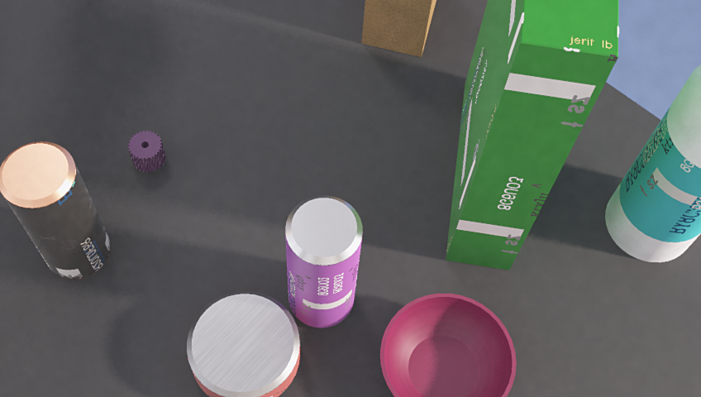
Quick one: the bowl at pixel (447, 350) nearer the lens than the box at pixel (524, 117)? no
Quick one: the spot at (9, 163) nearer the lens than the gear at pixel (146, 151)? yes
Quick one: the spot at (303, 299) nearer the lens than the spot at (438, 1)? yes
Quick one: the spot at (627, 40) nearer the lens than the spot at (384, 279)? no
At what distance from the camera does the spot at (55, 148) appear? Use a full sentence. The distance from the camera to the spot at (55, 148) is 0.627 m.
